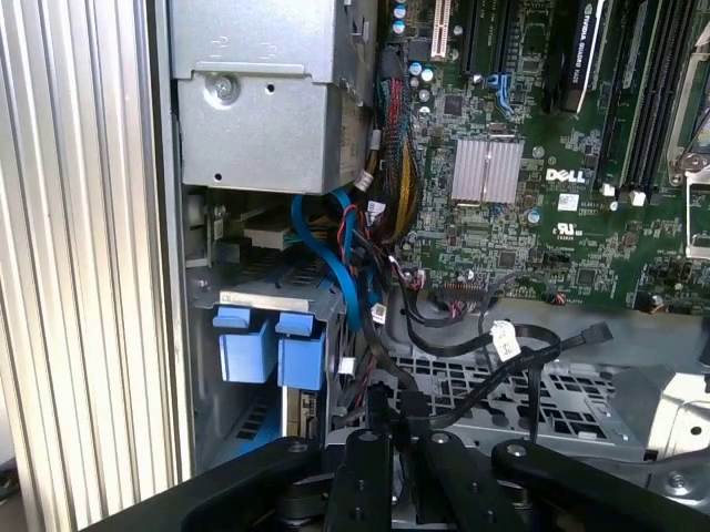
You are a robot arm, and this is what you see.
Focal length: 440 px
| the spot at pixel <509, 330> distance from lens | 9.3 inches |
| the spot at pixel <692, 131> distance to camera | 11.1 inches |
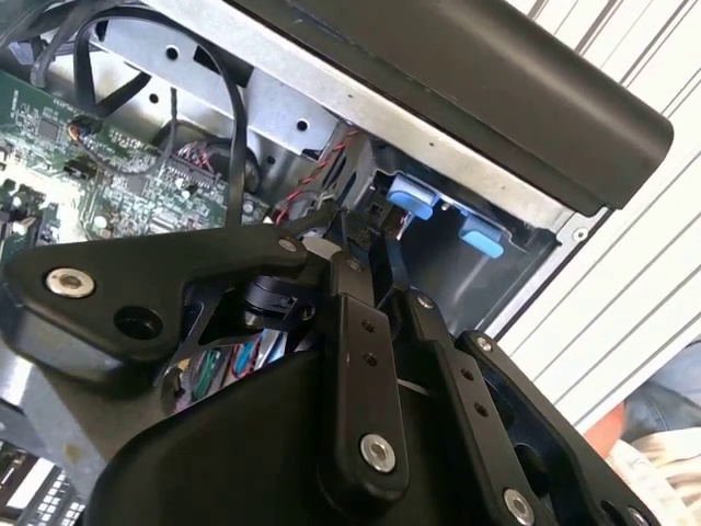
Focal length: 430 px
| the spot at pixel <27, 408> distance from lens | 2.5 inches |
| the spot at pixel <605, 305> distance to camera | 14.4 inches |
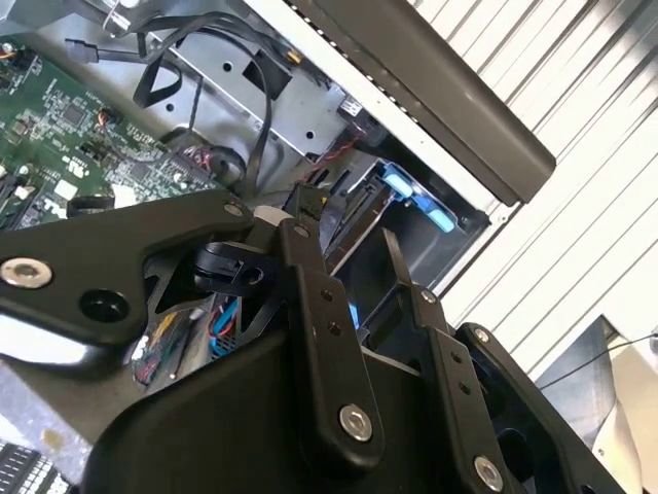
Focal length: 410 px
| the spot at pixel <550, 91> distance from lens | 14.4 inches |
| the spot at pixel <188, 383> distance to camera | 2.6 inches |
